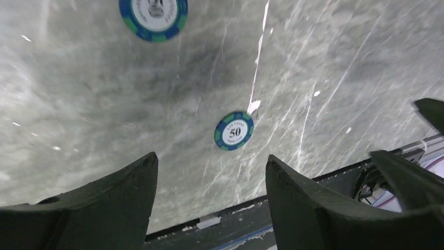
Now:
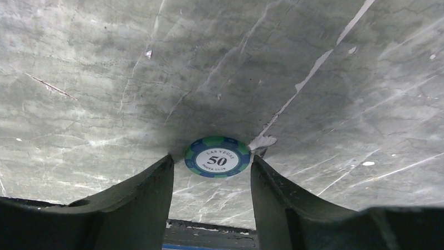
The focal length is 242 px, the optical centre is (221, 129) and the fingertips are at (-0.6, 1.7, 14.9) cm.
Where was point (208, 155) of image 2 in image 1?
[229, 130]
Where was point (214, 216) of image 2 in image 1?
[247, 191]
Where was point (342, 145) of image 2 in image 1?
[296, 88]
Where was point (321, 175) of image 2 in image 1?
[296, 116]
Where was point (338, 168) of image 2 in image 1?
[302, 105]
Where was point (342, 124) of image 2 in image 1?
[289, 74]
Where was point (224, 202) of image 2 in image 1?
[248, 172]
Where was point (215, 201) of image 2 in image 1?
[243, 174]
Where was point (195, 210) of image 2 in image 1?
[232, 191]
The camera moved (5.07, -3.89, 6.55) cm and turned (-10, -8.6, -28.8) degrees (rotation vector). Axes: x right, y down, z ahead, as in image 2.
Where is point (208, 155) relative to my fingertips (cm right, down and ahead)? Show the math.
Match in image 1: (229, 130)
Lens distortion: small
Corrected for the turn = (229, 130) rotated by (10, 8.6, 28.8) degrees = (274, 102)
Parallax in x = 274 - 208 = 66 px
Pixels from centre = 274 - 221 = 53 px
Depth = (focal length × move right - pixels from centre × move ahead) / parallax = (242 × 5.07 - 53 × 6.55) / 66 = (1226.94 - 347.15) / 66 = 879.79 / 66 = 13.3 cm
Right of the camera = (x - centre x) × depth / focal length = (208 - 221) × 13.3 / 242 = -0.7 cm
Down from the camera = (y - centre y) × depth / focal length = (155 - 129) × 13.3 / 242 = 1.4 cm
Offset = (right, down, depth) - fingertips = (-0.7, 1.4, 13.3) - (-0.6, 1.7, 14.9) = (-0.1, -0.3, -1.6) cm
Would closing now pinch that exact spot? maybe
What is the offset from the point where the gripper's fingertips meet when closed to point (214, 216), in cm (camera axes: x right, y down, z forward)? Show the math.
Match in image 1: (247, 191)
Lens distortion: small
Corrected for the turn = (247, 191) rotated by (10, 8.6, 28.8) degrees = (259, 163)
Parallax in y = 163 - 216 = -53 px
Pixels from centre = 163 - 129 = 34 px
Depth = (focal length × move down - pixels from centre × move ahead) / parallax = (242 × (-3.89) - 34 × 6.55) / (-53) = (-941.38 - 222.7) / (-53) = -1164.08 / (-53) = 22.0 cm
Right of the camera = (x - centre x) × depth / focal length = (214 - 221) × 22.0 / 242 = -0.6 cm
Down from the camera = (y - centre y) × depth / focal length = (216 - 129) × 22.0 / 242 = 7.9 cm
Offset = (right, down, depth) - fingertips = (-0.6, 7.9, 22.0) - (-0.6, 1.7, 14.9) = (0.0, 6.2, 7.1) cm
Would closing now pinch that exact spot? no
